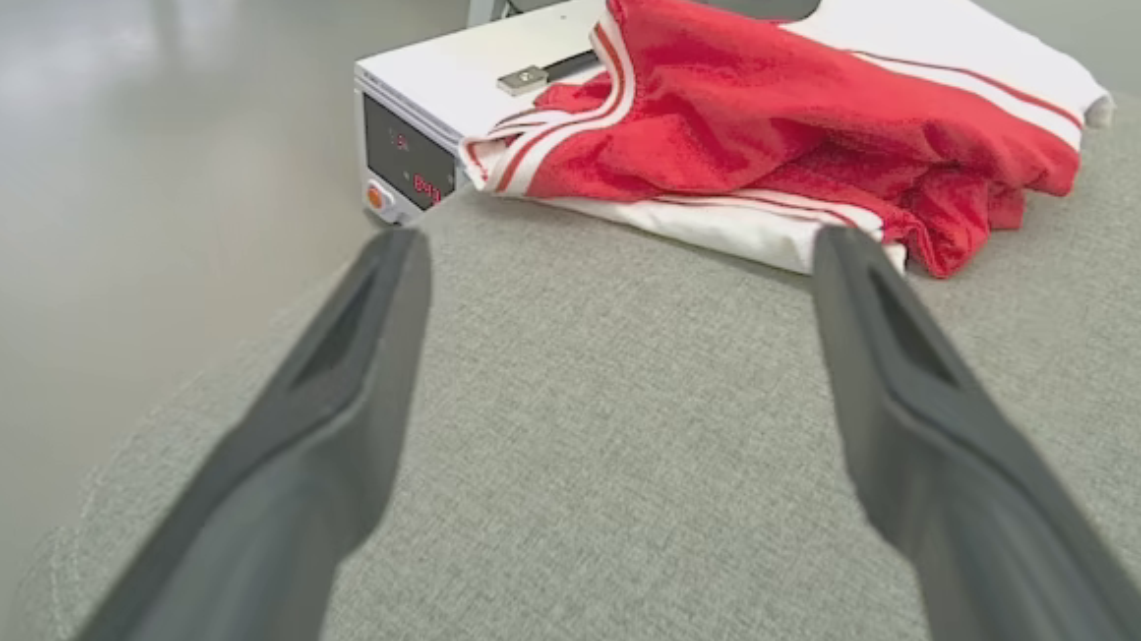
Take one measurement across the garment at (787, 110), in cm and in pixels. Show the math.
Actual size ≈ 8.9 cm
Opposite edges: (781, 265), (791, 24)
Size in pixels = √((791 − 781)² + (265 − 24)²) = 241 px
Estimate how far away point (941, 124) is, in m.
0.32
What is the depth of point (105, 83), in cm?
123.3
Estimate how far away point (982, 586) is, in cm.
6.5
